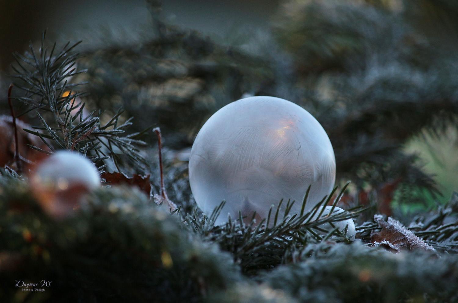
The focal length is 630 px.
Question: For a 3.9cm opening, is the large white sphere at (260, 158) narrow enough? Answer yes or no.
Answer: No

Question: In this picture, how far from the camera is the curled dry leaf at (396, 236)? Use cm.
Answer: 31.9cm

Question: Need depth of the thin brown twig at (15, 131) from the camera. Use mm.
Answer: 328mm

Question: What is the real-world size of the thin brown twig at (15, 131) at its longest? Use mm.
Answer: 46mm

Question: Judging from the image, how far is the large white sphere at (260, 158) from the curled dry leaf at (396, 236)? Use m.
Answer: 0.080m

